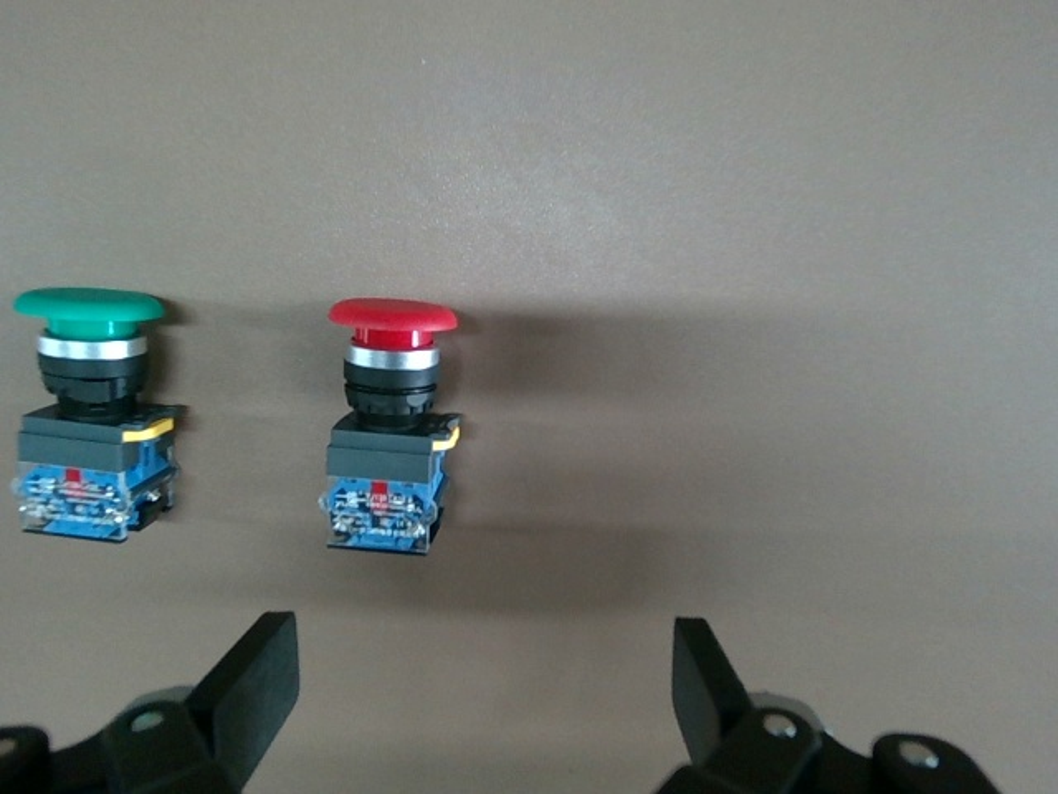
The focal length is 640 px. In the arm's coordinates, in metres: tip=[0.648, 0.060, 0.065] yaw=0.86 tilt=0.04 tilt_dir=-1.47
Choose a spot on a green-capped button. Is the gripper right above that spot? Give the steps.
Green-capped button: at (78, 313)
Going straight down, the gripper lands at: (507, 536)
Error right in the image ≈ -0.122 m
Error up in the image ≈ 0.082 m
Image right, in the arm's axes = (cos(yaw), sin(yaw)) = (cos(0.86), sin(0.86)) = (0.652, 0.758)
Image up, in the arm's axes = (-sin(yaw), cos(yaw)) = (-0.758, 0.652)
Move = error right × image right + error up × image up = -0.122 × (0.652, 0.758) + 0.082 × (-0.758, 0.652) = (-0.142, -0.039) m
Goal = tip + move = (0.648, 0.060) + (-0.142, -0.039) = (0.506, 0.021) m
Length of the move = √((-0.142)² + (-0.039)²) = 0.147 m
Lined up (within 0.02 m)? 0.147 ≥ 0.02, so no
